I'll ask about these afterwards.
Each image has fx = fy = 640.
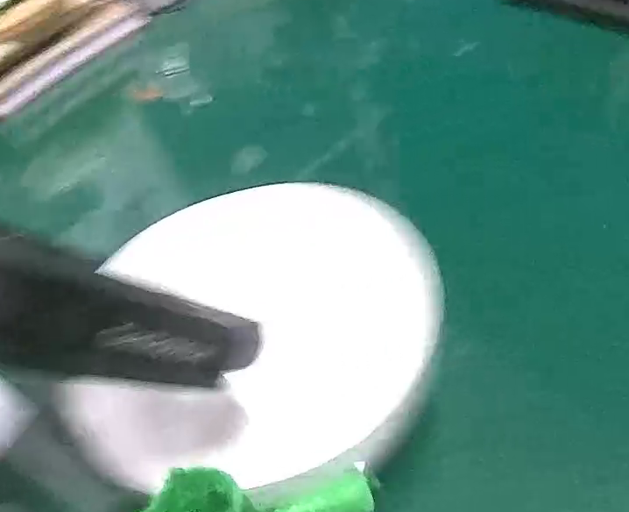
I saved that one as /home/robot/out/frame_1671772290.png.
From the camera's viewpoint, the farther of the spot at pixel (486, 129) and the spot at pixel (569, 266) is the spot at pixel (486, 129).
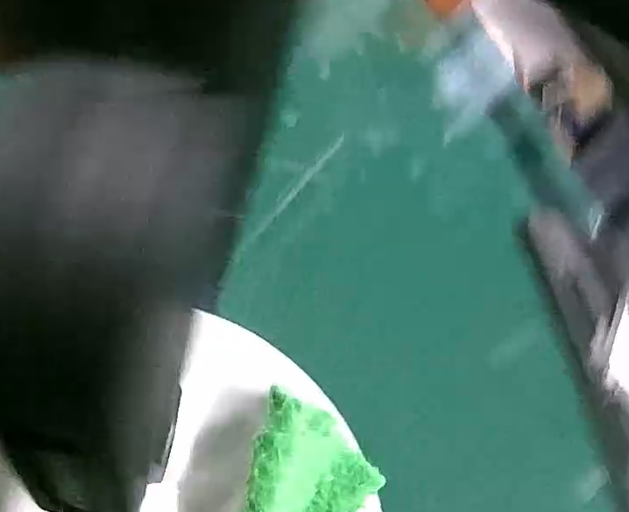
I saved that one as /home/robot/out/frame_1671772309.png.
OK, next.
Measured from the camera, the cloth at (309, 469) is 5.5 in away.
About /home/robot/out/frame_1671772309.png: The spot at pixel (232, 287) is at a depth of 9.6 in.
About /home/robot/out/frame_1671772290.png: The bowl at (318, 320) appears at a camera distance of 8.0 in.
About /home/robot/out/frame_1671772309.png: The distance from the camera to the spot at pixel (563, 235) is 16.4 in.
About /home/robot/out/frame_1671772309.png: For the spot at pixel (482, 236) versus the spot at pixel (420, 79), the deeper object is the spot at pixel (420, 79).
